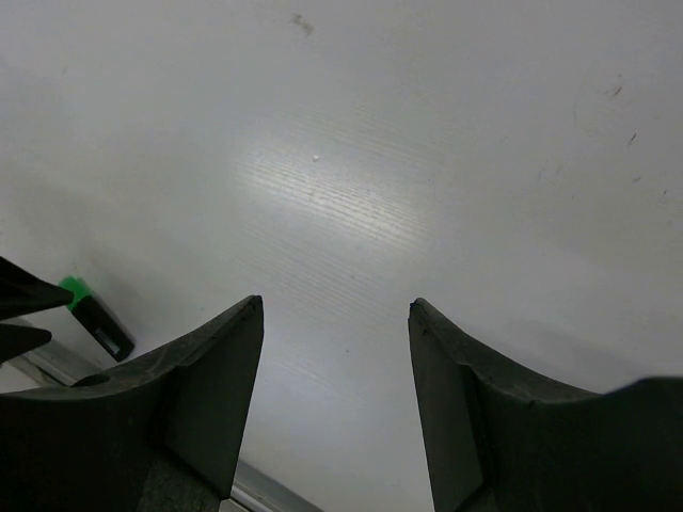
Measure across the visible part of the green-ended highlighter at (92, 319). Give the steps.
True span ≈ 2.5 cm
Opposite edges: (84, 326), (104, 310)
Apparent span = √((104 − 84)² + (326 − 310)²) = 26 px
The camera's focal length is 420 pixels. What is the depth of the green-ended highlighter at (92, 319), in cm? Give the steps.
Depth = focal length × true span / apparent span = 420 × 2.5 / 26 = 40.4 cm
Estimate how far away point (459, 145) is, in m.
0.331
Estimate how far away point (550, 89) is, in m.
0.313
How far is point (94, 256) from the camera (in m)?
0.433
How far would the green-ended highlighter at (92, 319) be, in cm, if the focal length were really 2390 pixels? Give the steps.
Depth = focal length × true span / apparent span = 2390 × 2.5 / 26 = 229.8 cm
